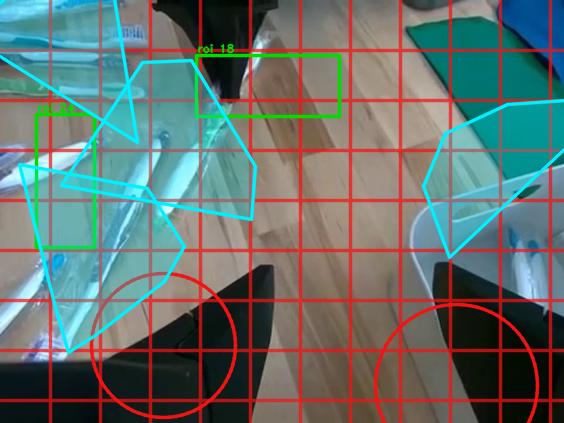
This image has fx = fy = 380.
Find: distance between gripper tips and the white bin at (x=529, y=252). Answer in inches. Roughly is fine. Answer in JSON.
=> {"value_in": 7}
